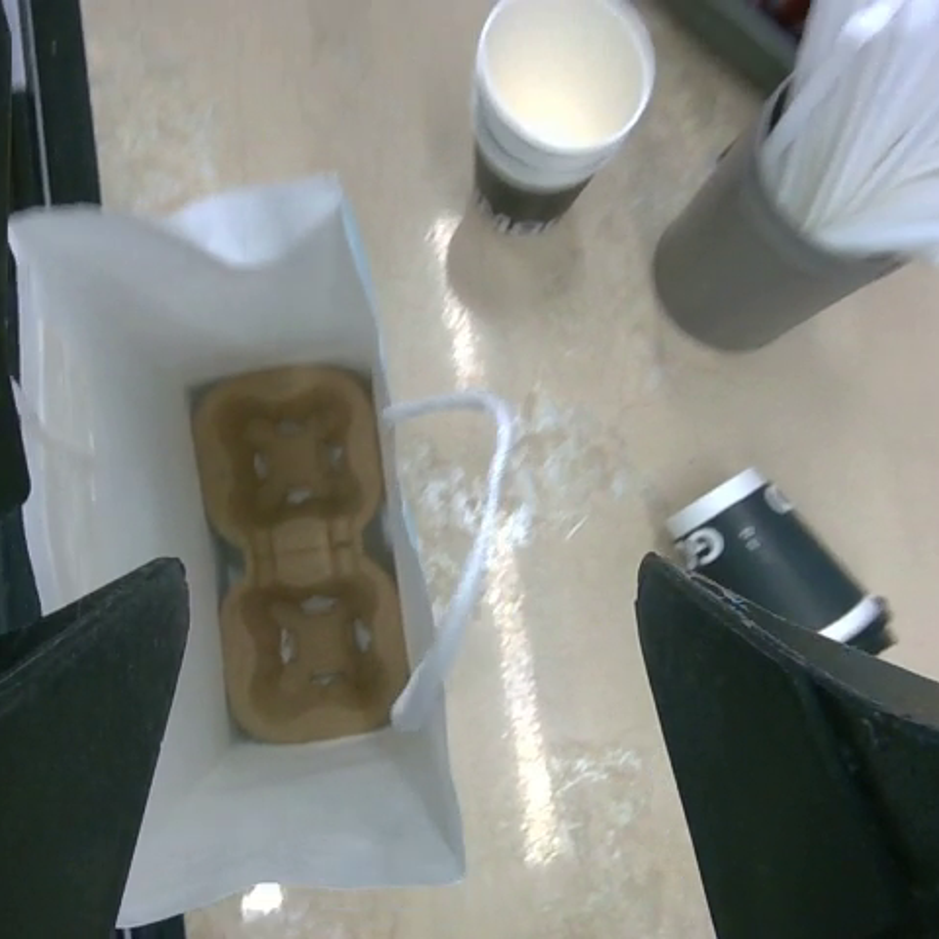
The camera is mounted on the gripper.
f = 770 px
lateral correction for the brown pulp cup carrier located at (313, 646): left
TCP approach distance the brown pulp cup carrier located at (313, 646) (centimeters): 14.1
